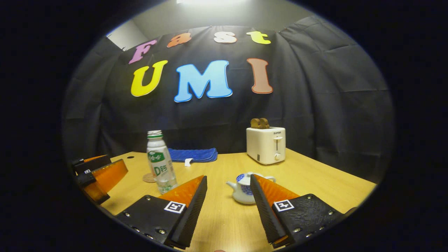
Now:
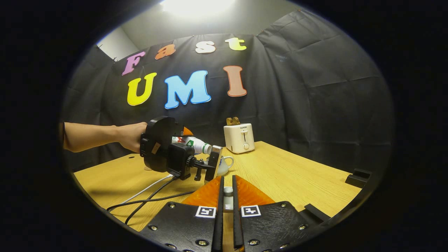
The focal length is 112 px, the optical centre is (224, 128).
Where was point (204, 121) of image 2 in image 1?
[221, 118]
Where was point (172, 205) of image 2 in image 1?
on the gripper
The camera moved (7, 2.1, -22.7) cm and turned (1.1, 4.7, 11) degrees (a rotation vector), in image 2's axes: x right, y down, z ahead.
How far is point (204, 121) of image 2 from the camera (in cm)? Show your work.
In image 1: (221, 118)
Lens distortion: small
With the camera's turn undone = (221, 118) rotated by (-1.1, -4.7, -11) degrees = (210, 122)
Parallax in x = 210 - 204 = 6 px, too small to triangulate
Estimated depth ≈ 78.5 cm
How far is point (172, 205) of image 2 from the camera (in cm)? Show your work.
In image 1: it moves with the camera, so can't triangulate
Estimated depth ≈ 6.0 cm
